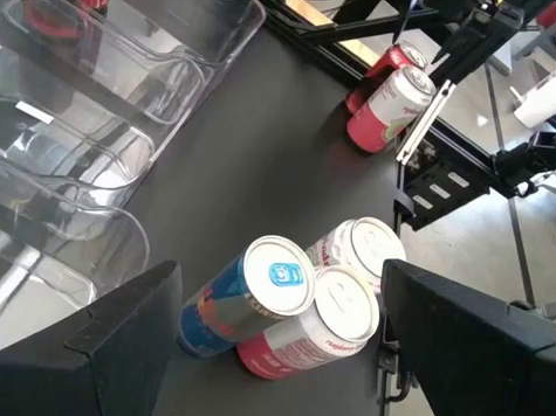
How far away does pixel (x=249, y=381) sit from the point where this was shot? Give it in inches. 12.7
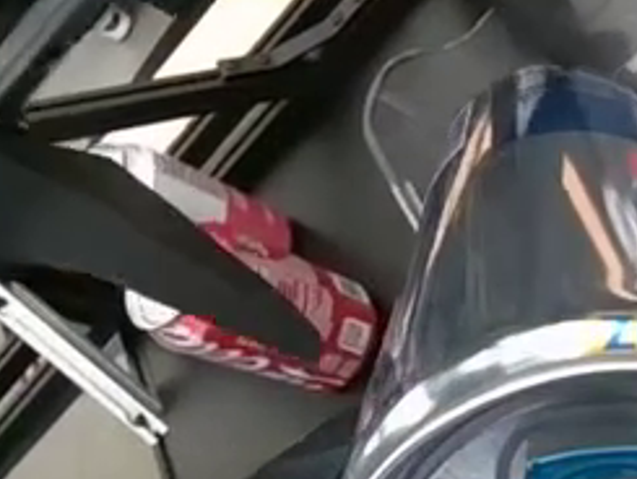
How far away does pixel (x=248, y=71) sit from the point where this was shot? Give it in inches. 22.3
